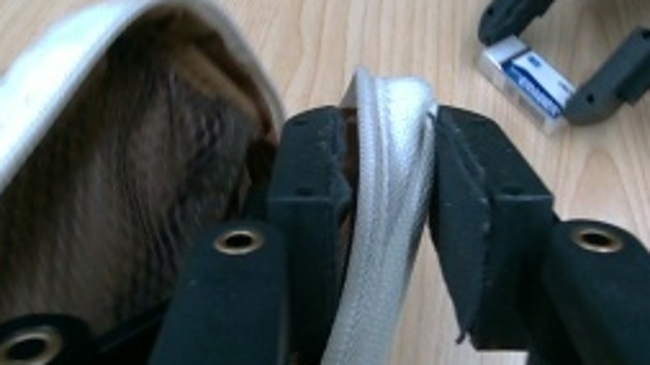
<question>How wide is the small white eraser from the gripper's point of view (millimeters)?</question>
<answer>20 millimetres</answer>
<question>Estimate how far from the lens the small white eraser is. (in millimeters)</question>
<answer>219 millimetres</answer>
